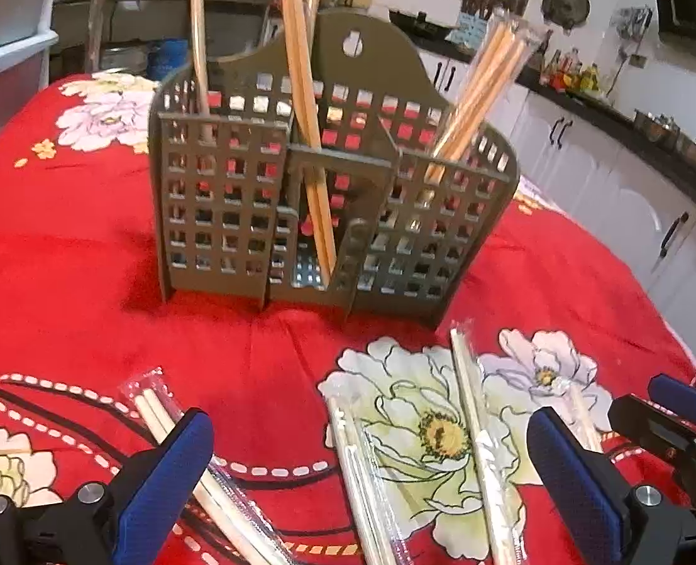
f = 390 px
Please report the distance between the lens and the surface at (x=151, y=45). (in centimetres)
roughly 69.6 cm
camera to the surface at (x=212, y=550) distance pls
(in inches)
roughly 4.4 in
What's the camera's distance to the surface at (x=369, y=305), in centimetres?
roughly 23.0 cm
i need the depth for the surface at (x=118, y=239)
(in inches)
roughly 8.9 in
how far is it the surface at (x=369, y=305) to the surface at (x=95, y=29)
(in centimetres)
roughly 73.0 cm
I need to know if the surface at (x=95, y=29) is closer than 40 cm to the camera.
no
